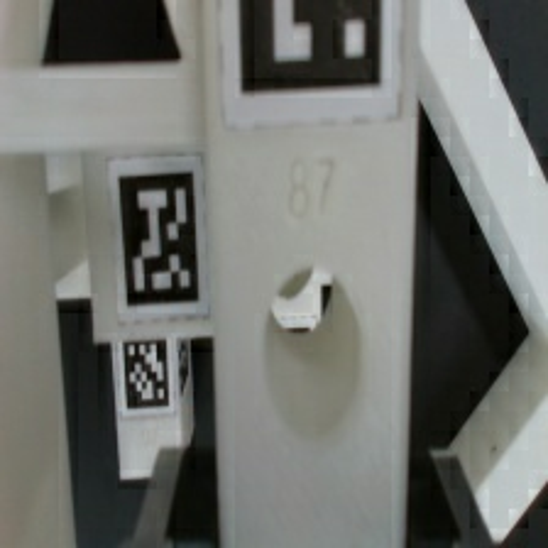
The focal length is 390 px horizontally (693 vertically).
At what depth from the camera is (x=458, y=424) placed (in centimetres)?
21.4

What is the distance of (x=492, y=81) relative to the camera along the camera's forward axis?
0.166 metres

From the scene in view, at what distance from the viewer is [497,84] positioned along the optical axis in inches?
6.53

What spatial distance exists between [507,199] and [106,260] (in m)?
0.165

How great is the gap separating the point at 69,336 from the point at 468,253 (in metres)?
0.216

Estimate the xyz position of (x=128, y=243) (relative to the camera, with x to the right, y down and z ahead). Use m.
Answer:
(-0.047, -0.005, 0.121)

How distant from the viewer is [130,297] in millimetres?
122

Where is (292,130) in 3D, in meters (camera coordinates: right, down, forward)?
(0.002, -0.011, 0.056)

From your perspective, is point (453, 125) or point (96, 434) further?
point (96, 434)

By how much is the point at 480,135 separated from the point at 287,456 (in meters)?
0.145

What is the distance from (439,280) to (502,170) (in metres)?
0.047

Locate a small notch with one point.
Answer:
(299, 297)

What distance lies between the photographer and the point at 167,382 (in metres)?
0.205

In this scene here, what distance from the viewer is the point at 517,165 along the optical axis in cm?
17.0

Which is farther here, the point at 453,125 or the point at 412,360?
the point at 412,360

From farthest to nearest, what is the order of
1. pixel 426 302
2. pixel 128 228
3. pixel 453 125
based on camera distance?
pixel 426 302, pixel 453 125, pixel 128 228

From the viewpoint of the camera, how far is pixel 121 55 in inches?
7.67

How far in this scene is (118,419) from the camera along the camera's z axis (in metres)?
0.207
